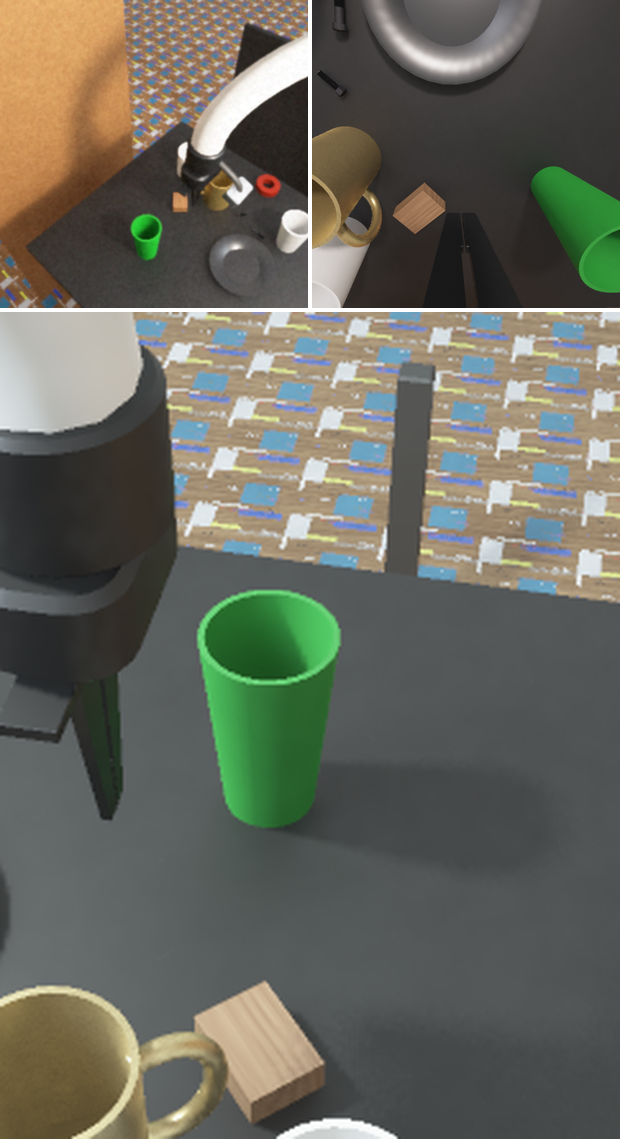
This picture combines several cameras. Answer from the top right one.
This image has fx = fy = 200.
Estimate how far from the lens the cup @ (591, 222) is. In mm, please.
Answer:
about 159 mm
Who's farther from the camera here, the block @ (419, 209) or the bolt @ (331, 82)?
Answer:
the block
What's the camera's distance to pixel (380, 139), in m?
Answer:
about 0.219 m
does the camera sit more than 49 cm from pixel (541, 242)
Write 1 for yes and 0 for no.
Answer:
0
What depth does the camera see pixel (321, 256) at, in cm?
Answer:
about 19.1 cm
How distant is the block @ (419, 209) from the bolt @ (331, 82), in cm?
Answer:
about 16.0 cm
